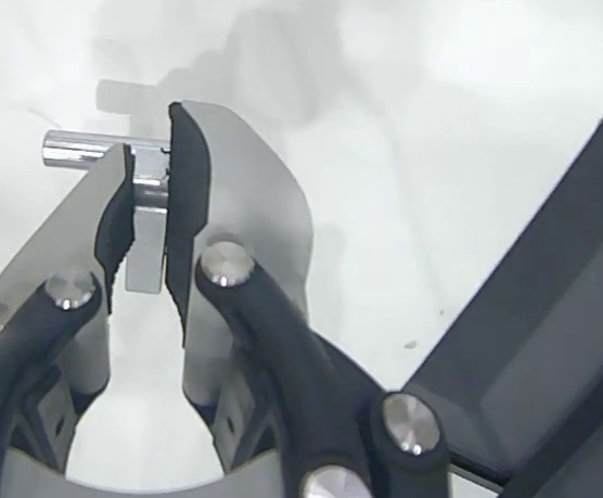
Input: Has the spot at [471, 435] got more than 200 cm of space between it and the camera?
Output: No
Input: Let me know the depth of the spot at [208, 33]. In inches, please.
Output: 5.5
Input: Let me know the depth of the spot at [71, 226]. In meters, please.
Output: 0.095
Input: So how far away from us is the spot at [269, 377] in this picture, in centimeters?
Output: 7.8
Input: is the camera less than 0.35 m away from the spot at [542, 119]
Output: Yes
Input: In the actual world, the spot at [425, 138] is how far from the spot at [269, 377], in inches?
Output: 4.2
